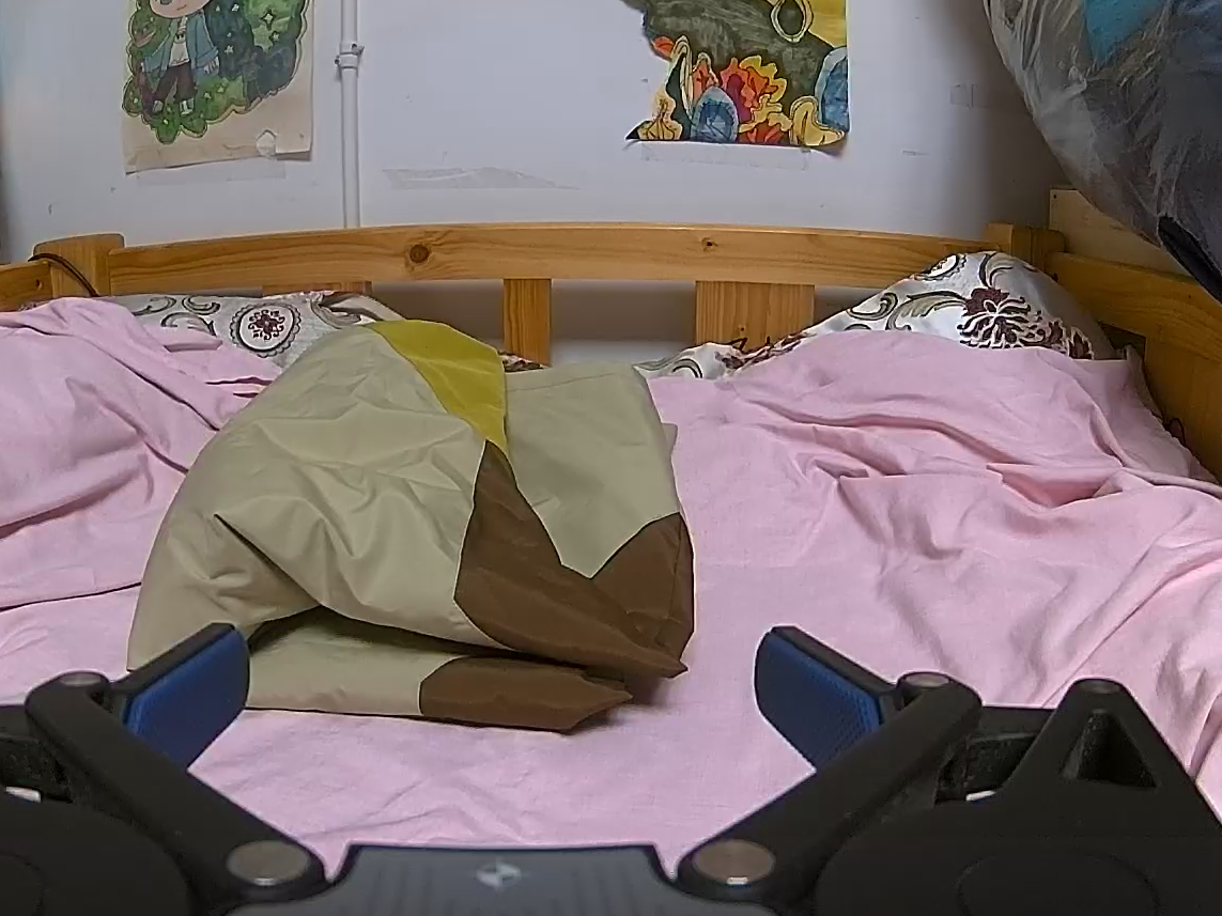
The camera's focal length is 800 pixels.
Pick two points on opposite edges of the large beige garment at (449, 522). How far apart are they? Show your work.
True size ≈ 27.1 cm
Edges: (174, 502), (688, 540)
Size in pixels = √((688 - 174)² + (540 - 502)²) = 515 px
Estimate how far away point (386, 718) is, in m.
0.343
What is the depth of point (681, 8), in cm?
73.0
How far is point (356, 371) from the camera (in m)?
0.518
